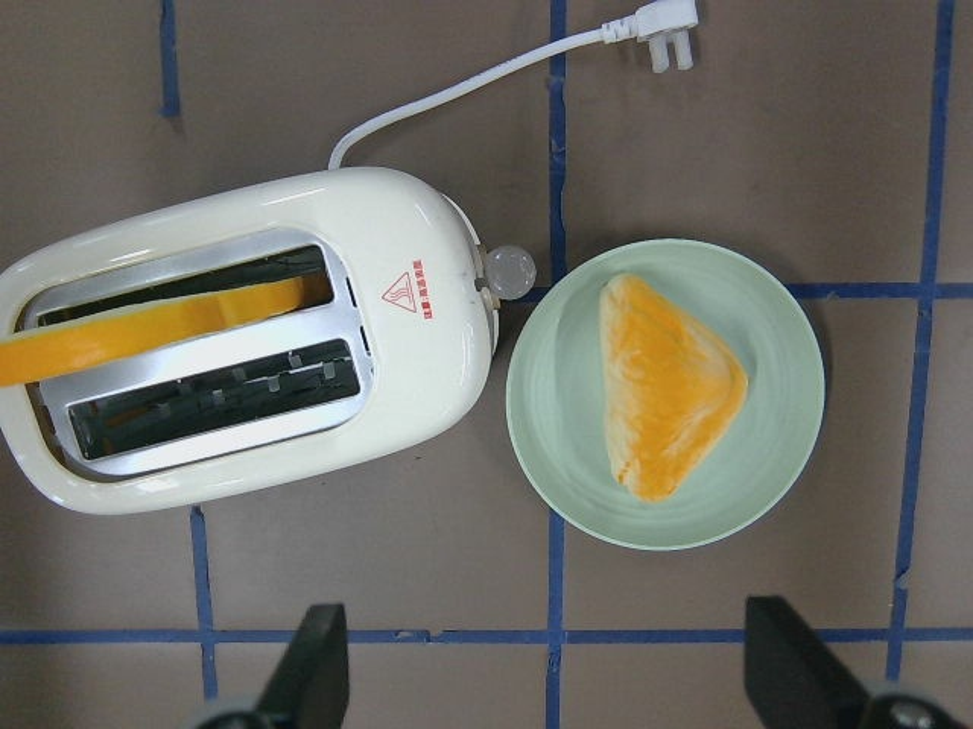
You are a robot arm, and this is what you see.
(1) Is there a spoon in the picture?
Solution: No, there isn't
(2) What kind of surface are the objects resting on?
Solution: Brown surface with blue tape lines
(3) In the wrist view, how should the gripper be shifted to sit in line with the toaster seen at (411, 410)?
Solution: 4.6 centimeters to the left and 2.2 centimeters up should do it.
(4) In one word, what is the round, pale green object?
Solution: Plate
